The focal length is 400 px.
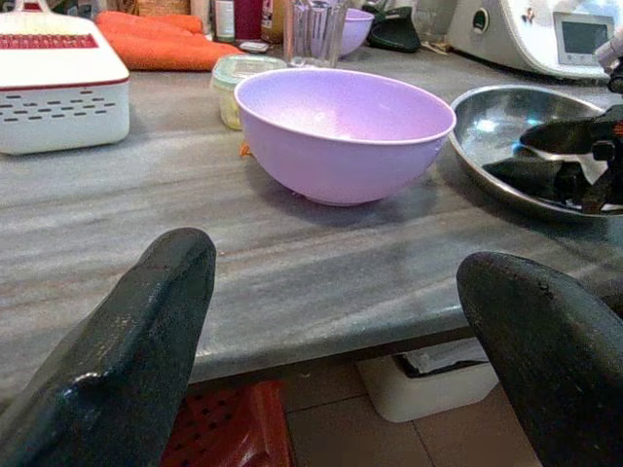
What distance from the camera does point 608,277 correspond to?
0.222 metres

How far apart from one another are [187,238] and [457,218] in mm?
207

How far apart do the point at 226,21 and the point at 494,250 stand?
52.5 cm

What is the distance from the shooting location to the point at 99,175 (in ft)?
0.846

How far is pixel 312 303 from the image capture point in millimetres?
185

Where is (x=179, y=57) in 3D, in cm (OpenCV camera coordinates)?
(-15.7, -20.1, 45.2)

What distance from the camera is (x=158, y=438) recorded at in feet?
0.223

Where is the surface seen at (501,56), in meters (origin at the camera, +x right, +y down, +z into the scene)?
(0.300, -0.285, 0.636)

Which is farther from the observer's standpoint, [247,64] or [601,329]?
[247,64]

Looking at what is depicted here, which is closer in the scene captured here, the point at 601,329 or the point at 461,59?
the point at 601,329

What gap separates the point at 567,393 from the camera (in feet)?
0.212

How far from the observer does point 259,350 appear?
165 mm

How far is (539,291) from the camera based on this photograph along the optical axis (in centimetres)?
7.3

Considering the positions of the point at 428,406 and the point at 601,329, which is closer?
the point at 601,329

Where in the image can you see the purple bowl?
(341, 131)

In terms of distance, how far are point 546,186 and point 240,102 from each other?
205 millimetres

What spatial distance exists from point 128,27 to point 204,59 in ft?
0.326

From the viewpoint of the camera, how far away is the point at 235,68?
33.9 centimetres
